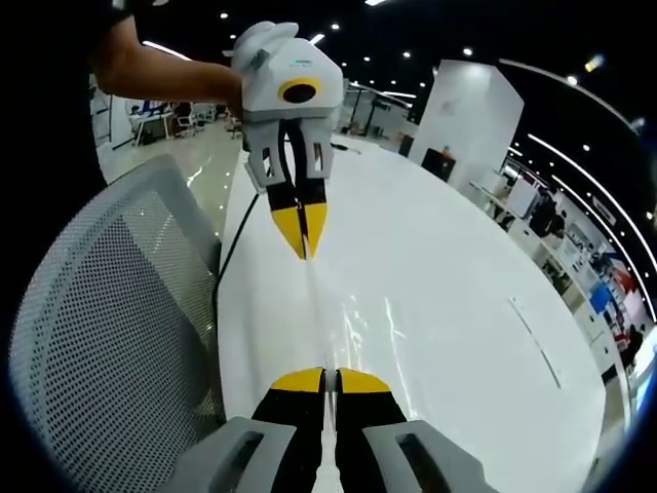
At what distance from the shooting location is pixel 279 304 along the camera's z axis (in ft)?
0.834

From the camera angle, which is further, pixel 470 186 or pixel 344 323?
pixel 470 186

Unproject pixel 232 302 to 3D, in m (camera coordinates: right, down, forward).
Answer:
(-0.114, 0.048, 0.237)

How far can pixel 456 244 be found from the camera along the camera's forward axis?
0.518 meters

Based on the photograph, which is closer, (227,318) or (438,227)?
(227,318)

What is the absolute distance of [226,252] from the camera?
0.964 feet

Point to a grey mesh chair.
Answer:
[103, 339]

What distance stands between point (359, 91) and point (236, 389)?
6286 millimetres

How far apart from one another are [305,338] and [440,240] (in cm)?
44.1

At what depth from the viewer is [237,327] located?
0.216 meters

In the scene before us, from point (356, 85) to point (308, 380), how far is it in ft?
20.958

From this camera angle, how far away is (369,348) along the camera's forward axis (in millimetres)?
237

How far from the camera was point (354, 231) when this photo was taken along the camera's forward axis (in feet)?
1.383

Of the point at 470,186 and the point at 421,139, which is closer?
the point at 470,186

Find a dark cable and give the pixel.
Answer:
[229, 257]

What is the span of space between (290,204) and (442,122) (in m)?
2.917

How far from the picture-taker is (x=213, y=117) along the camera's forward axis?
13.154 ft

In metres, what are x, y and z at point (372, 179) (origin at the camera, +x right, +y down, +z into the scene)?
(0.156, -0.298, 0.728)

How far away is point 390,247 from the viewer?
0.413m
